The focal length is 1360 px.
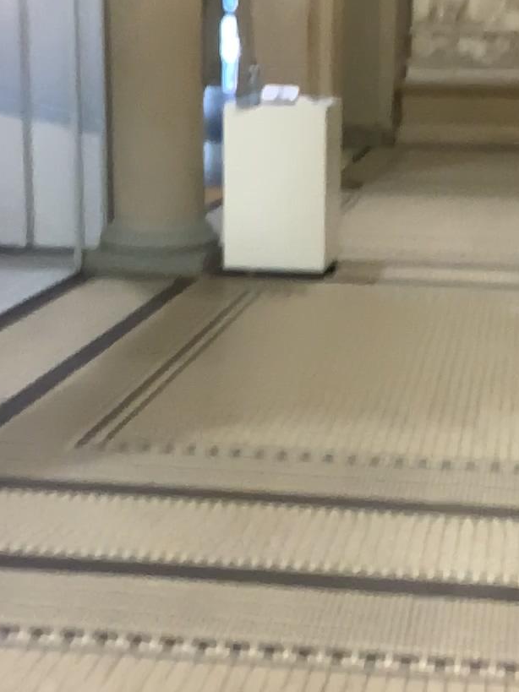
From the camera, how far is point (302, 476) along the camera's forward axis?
176 inches

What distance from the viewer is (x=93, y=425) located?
4.97 metres

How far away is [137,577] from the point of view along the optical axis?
12.1 ft

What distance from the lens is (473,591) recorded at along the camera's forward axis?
3576 millimetres

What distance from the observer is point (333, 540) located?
395cm

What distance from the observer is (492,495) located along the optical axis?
4.28 meters
